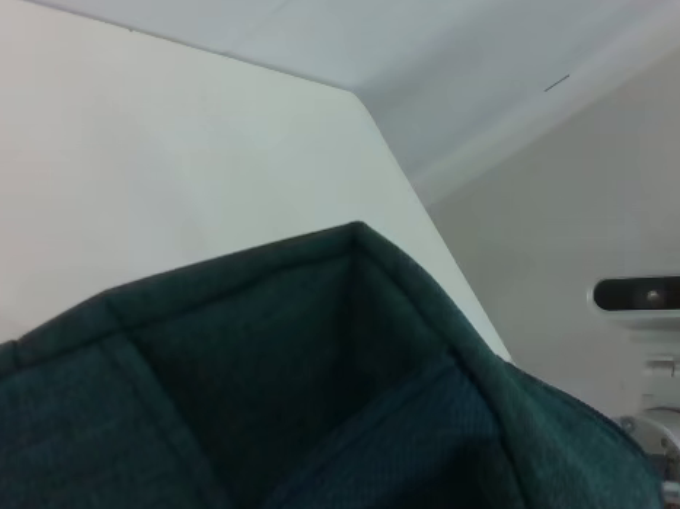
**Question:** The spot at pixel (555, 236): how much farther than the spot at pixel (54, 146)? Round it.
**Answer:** 93 centimeters.

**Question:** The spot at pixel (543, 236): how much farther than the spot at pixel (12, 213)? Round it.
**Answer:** 99 centimeters.

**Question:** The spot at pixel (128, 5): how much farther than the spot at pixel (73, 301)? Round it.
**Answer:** 15 centimeters.

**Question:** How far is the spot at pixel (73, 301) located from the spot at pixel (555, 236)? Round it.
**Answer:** 108 centimeters.

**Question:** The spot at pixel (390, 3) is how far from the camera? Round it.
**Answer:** 70 centimeters.

